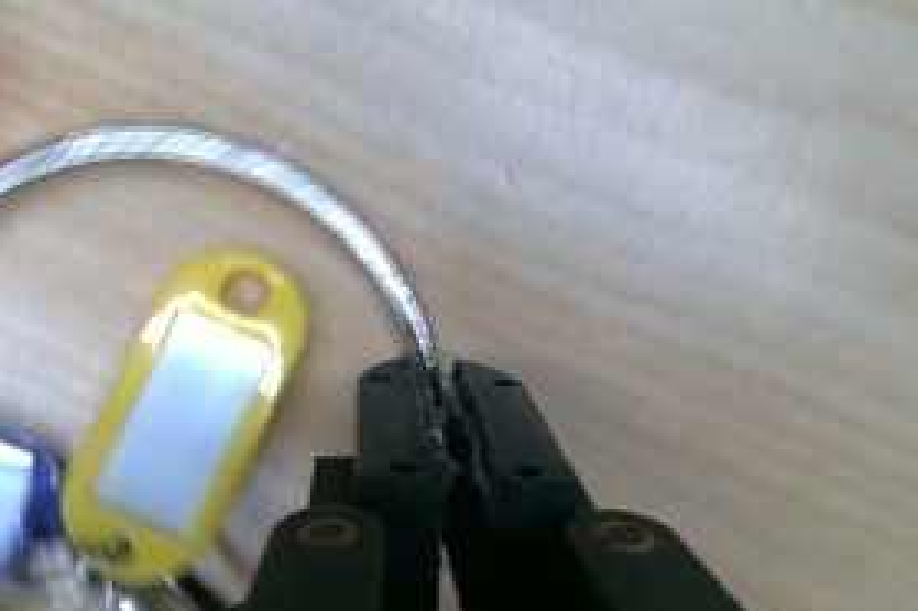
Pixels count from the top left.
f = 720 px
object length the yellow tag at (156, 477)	0.053 m
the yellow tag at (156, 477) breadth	0.023 m
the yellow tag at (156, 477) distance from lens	0.107 m
